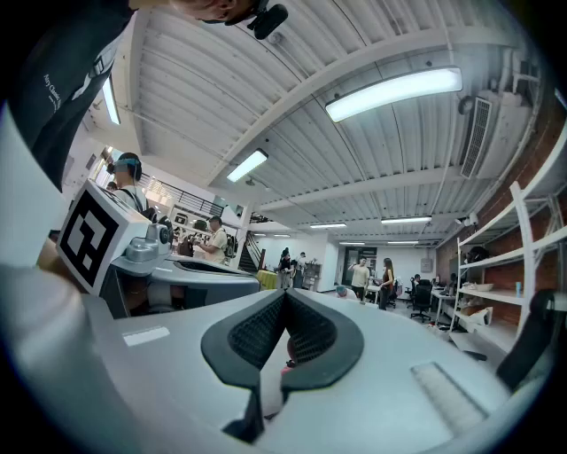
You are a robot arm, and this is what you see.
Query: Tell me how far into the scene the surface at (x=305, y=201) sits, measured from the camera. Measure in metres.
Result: I'd estimate 3.346 metres.
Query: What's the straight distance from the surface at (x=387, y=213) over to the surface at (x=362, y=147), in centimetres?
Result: Best guess: 258.4 centimetres.
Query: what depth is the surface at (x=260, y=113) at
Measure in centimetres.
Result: That's 144.4 centimetres.
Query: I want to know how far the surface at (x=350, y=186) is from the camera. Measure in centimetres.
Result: Somewhere near 249.1 centimetres.
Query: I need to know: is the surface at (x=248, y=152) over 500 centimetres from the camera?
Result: nope
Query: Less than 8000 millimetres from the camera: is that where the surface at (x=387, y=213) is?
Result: yep
